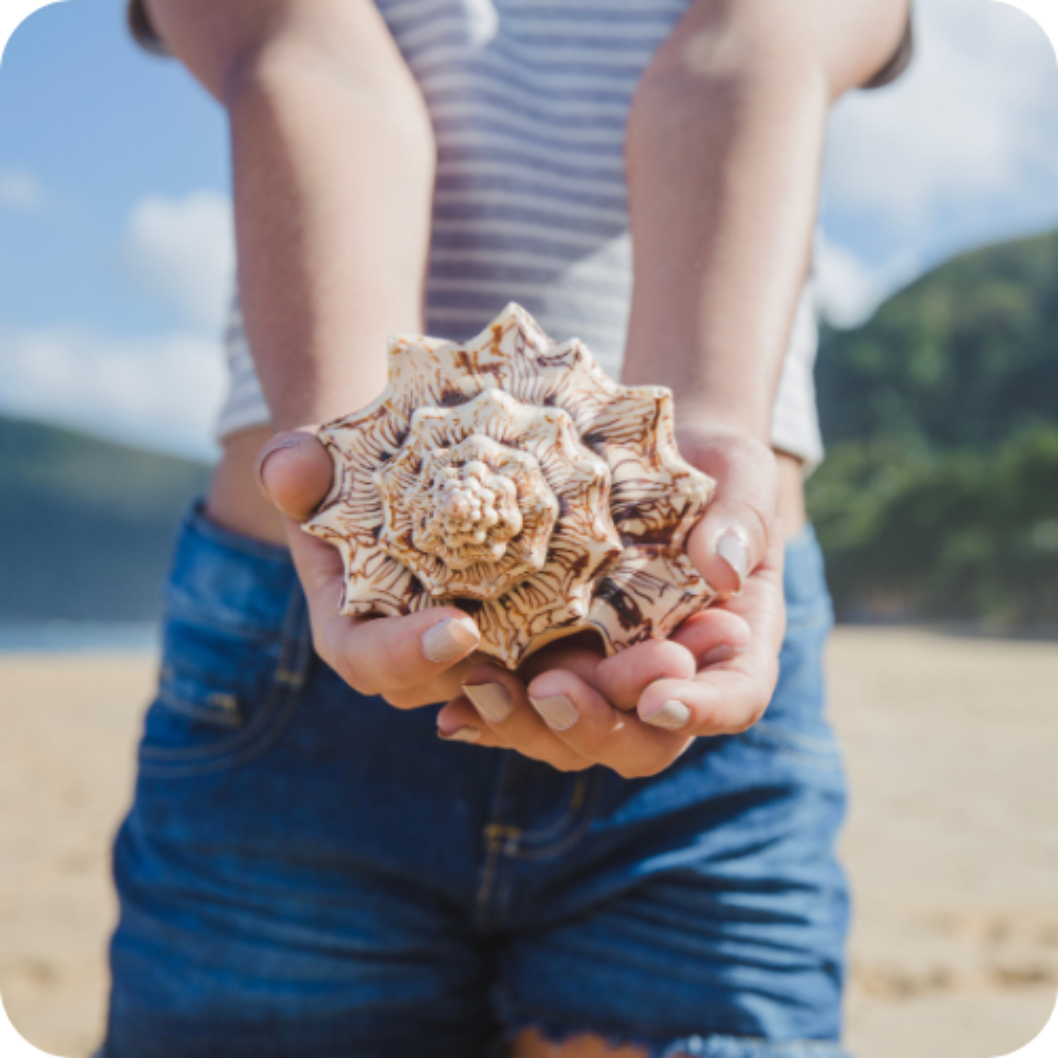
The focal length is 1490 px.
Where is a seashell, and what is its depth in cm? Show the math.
Position in the image: (515, 496)
Edge pixels: (320, 436), (714, 593)
Size in pixels = √((714 − 320)² + (593 − 436)²) = 424 px
True size ≈ 13.5 cm
Depth = focal length × true size / size in pixels = 1490 × 13.5 / 424 = 47.4 cm
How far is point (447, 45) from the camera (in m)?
0.57
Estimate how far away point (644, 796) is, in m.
0.54
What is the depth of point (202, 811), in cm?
55.0
